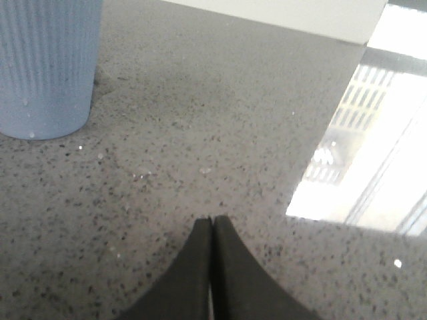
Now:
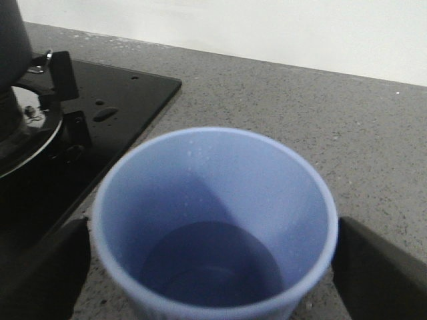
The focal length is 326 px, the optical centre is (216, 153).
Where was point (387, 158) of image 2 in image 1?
[220, 53]
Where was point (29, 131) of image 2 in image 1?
out of view
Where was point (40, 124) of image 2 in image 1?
out of view
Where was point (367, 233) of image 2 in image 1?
on the gripper
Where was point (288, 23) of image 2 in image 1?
out of view
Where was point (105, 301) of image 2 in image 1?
out of view
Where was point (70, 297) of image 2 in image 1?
on the gripper
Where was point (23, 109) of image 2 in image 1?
out of view
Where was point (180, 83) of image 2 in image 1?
out of view
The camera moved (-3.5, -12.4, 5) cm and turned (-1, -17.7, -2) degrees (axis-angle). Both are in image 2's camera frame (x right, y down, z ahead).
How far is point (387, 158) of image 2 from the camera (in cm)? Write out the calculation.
In image 1: (220, 53)
Lens distortion: small
Without the rotation = (220, 53) rotated by (1, 17.7, 2) degrees = (329, 43)
Shift in y = 43 - 158 = -115 px
Pixels from centre = 43 - 153 = -110 px
Depth = (focal length × move down - pixels from centre × move ahead) / shift = (326 × (-12.4) - (-110) × 5) / (-115) = (-4042.4 - (-550)) / (-115) = -3492.4 / (-115) = 30.4 cm
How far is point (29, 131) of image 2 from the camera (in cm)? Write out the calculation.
In image 1: out of view, so can't triangulate
Estimated depth ≈ 29.5 cm
